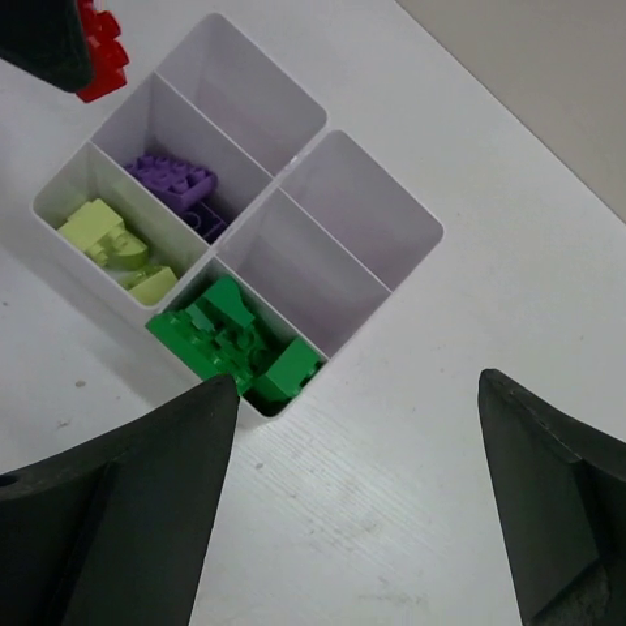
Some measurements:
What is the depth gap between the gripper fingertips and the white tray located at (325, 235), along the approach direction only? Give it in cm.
15.4cm
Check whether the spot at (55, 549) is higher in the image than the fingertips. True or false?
false
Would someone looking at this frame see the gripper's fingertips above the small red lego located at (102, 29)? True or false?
false
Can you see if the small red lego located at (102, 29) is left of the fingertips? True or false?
true
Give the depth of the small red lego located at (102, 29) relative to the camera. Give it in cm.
18.5cm
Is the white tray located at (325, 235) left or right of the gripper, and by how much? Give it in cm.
left by 2.4cm
